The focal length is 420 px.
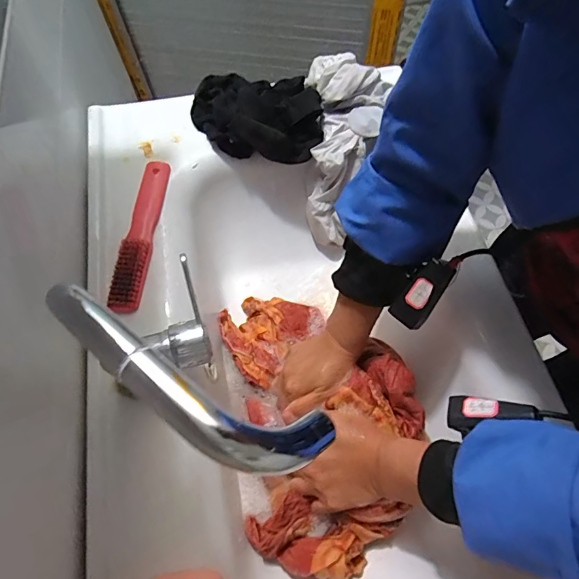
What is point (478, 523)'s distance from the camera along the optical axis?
28.8cm

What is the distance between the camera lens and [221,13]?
32.19 inches

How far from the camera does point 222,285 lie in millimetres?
607

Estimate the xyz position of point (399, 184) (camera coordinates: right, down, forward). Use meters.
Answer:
(0.095, -0.091, 0.365)

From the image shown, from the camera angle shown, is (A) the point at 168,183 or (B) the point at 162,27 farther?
(B) the point at 162,27

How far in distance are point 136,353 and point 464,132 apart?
0.849 ft

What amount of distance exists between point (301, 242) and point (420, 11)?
47.8 cm

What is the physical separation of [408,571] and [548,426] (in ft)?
0.753

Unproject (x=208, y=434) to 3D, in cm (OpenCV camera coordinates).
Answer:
(-4.1, 7.4, 21.6)

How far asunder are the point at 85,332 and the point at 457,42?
27.6 cm

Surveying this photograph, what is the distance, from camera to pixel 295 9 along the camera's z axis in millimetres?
788

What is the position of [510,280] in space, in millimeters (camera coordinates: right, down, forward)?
(253, -10, 486)

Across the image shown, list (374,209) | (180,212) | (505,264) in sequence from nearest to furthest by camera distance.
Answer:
1. (374,209)
2. (505,264)
3. (180,212)

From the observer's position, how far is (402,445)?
384 millimetres

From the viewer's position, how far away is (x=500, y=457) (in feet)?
0.971

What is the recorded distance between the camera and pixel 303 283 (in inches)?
24.76

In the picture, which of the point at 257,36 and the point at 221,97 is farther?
the point at 257,36

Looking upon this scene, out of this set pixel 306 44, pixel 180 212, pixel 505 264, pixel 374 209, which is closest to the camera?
pixel 374 209

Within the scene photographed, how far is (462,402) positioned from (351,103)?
407mm

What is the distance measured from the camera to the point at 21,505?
36.9cm

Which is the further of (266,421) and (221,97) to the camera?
(221,97)

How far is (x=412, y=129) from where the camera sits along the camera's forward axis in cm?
32.2

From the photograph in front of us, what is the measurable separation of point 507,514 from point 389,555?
21.5 centimetres
